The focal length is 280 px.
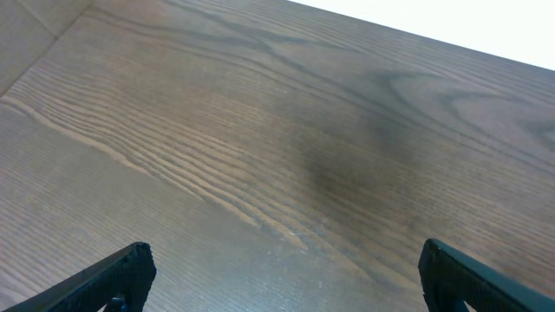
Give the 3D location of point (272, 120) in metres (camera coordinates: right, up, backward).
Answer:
(-0.010, 0.047, -0.376)

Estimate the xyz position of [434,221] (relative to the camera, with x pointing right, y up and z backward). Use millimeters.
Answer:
(172, -72, -311)

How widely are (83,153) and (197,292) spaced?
24.5 cm

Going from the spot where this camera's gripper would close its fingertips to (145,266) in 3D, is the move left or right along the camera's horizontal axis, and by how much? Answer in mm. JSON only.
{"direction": "left", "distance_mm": 43}

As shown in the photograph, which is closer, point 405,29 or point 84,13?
point 405,29

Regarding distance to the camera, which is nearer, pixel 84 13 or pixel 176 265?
pixel 176 265

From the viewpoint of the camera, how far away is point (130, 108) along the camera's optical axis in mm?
401

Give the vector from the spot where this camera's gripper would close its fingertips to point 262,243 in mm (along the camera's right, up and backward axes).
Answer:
(-19, -64, -220)

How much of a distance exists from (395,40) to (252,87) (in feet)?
0.731

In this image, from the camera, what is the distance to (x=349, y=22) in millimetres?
434

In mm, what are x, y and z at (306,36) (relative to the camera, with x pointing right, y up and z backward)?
(40, 183, -429)

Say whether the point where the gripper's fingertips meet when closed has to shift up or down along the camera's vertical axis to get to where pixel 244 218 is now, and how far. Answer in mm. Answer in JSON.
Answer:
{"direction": "down", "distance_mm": 39}

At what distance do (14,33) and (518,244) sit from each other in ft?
2.355

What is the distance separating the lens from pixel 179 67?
1.394 ft

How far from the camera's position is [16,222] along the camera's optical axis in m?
0.347

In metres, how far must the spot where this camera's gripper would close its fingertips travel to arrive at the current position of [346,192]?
0.249

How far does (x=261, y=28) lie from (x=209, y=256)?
34.3 centimetres

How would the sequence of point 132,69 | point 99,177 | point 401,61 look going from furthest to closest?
point 132,69 > point 401,61 > point 99,177

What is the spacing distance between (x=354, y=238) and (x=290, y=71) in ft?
0.798

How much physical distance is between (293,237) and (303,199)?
45 millimetres

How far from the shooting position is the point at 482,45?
0.386 m

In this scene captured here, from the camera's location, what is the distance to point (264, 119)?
0.379 m

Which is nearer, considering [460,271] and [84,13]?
[460,271]

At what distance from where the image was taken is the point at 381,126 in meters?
0.362

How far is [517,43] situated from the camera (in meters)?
0.363

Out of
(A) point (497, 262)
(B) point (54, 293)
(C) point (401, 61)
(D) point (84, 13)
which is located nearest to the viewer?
(B) point (54, 293)

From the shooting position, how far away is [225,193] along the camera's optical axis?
1.122 ft
